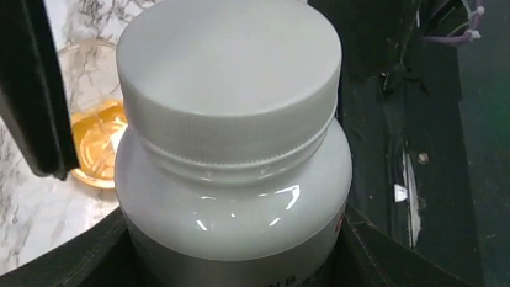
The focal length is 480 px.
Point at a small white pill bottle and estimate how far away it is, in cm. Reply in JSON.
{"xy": [235, 158], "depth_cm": 7.7}
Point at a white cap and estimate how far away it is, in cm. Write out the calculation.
Location: (229, 70)
Edge pixels: (120, 77), (338, 77)
Size in the image = 338 - 120 = 218 px
Physical size: about 3.5 cm
Distance from the camera = focal length * physical size / size in the image = 480 * 3.5 / 218 = 7.7 cm
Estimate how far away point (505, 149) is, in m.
0.465
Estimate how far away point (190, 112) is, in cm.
7.1
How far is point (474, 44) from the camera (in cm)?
51.6
